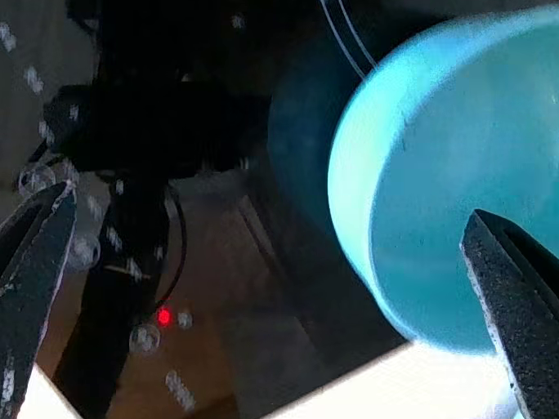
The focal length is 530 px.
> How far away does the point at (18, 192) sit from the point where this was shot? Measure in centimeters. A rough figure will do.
Estimated at 18 centimeters.
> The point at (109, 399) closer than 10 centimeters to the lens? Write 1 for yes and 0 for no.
0
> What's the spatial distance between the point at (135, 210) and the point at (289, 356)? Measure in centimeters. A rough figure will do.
Around 9 centimeters, point to point.
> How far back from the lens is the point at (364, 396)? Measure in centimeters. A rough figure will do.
Roughly 25 centimeters from the viewpoint.
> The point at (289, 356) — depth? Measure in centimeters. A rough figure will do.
It's 23 centimeters away.
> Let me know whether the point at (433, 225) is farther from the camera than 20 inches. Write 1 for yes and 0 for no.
0
